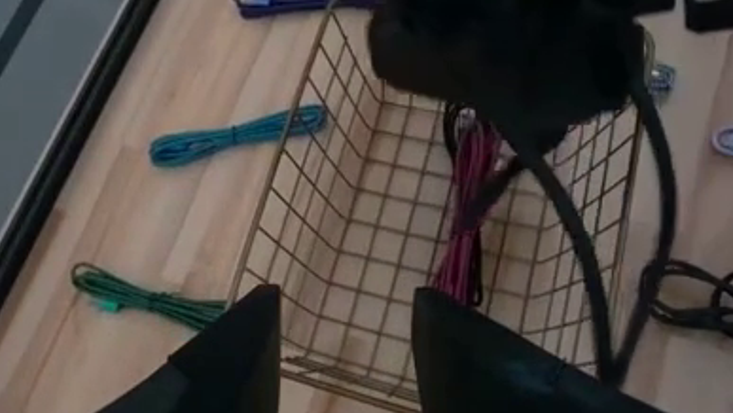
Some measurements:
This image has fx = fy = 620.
camera to pixel (716,8) distance pls
(Unit: centimeters) -> 29.3
Kindly provide the distance between the basket near (334,249) and pixel (455,233). (Unit: centimeters)
Don't guess: give "skip" if it isn't shown. -> 10.3
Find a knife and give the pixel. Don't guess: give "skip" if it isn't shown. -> skip
Taking 30 centimetres as the threshold, is pixel (368,127) beyond it from the camera? (yes/no) -> yes
